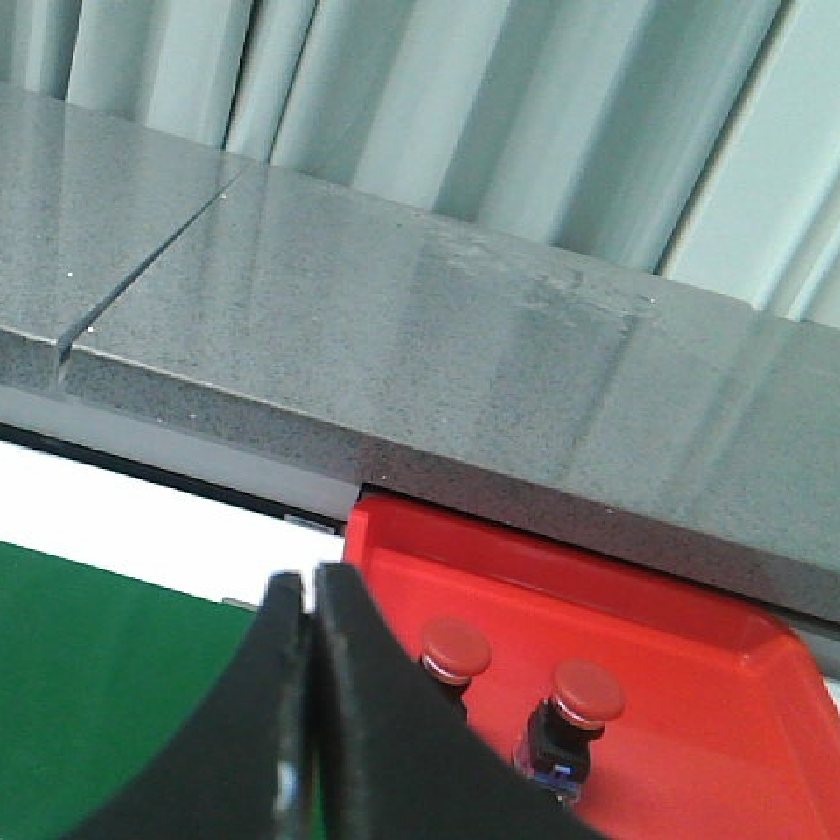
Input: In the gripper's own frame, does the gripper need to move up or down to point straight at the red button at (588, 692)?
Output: down
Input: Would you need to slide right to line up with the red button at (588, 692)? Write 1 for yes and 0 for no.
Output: 1
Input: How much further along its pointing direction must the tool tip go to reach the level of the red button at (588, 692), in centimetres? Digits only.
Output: 26.9
